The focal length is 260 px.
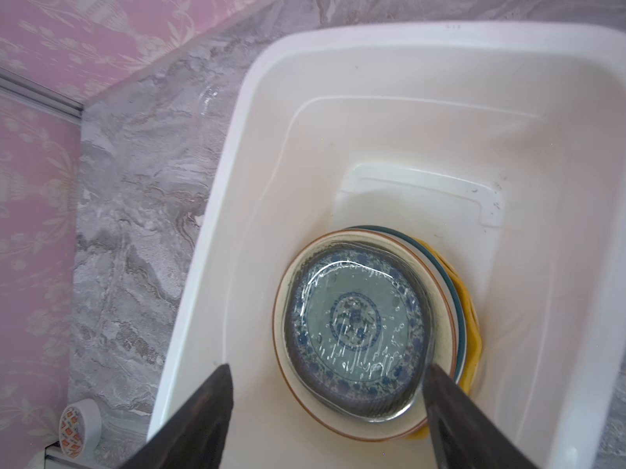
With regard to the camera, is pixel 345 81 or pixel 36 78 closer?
pixel 345 81

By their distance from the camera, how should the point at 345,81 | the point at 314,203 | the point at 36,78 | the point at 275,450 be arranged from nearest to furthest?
the point at 345,81 < the point at 275,450 < the point at 314,203 < the point at 36,78

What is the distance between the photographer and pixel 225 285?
221 millimetres

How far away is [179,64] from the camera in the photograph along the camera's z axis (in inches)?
20.39

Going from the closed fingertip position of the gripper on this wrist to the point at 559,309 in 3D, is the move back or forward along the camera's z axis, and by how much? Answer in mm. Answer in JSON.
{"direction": "forward", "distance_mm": 30}

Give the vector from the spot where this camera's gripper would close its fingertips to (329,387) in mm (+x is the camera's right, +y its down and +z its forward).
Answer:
(12, 94, 170)

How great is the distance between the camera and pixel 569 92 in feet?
0.41

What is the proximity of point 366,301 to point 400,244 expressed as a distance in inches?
2.59

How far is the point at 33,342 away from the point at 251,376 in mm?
629

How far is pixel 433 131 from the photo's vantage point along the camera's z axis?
219mm

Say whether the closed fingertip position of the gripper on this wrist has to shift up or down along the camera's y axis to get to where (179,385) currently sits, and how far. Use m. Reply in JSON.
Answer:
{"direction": "down", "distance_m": 0.058}

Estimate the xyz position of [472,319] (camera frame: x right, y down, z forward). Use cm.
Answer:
(14.6, 7.2, 23.6)

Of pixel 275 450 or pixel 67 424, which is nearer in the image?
pixel 275 450

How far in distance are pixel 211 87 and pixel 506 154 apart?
46.9cm

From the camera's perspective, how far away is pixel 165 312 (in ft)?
1.55

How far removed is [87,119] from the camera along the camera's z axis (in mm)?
646

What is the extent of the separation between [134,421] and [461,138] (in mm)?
637

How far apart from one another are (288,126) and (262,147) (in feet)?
0.11

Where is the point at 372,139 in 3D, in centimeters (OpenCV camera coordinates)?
(6.2, -9.3, 27.1)

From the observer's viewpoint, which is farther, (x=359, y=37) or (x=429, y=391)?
(x=359, y=37)

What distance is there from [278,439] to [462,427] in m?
0.24

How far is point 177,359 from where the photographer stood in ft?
0.66

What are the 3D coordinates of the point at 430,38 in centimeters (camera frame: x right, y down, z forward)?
(6.5, -10.1, 14.1)

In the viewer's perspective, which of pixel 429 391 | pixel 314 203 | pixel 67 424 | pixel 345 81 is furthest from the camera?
pixel 67 424

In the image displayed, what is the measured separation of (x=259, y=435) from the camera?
0.25 meters

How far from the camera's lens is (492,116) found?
171 mm

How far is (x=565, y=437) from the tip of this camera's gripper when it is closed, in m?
0.10
